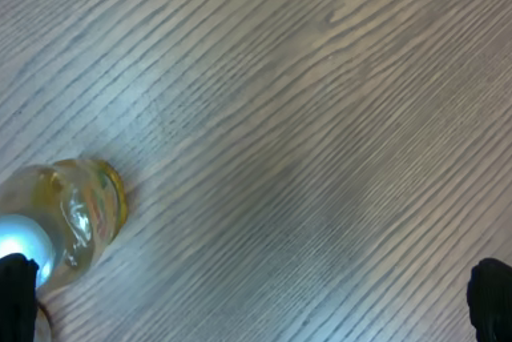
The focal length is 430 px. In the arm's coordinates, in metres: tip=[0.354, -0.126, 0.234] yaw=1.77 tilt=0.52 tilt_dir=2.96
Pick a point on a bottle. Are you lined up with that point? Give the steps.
Bottle: at (69, 214)
Spot straight below the gripper: (199, 182)
Error right in the picture ≈ -0.066 m
Error up in the picture ≈ -0.004 m
Picture right, in the arm's axes = (cos(yaw), sin(yaw)) = (cos(1.77), sin(1.77)) = (-0.198, 0.980)
Picture up, in the arm's axes = (-sin(yaw), cos(yaw)) = (-0.980, -0.198)
Move = error right × picture right + error up × picture up = -0.066 × (-0.198, 0.980) + (-0.004) × (-0.980, -0.198) = (0.017, -0.064) m
New position = tip + move = (0.354, -0.126) + (0.017, -0.064) = (0.371, -0.190) m
Length of the move = √(0.017² + (-0.064)²) = 0.066 m
Lined up (within 0.02 m)? 0.066 ≥ 0.02, so no
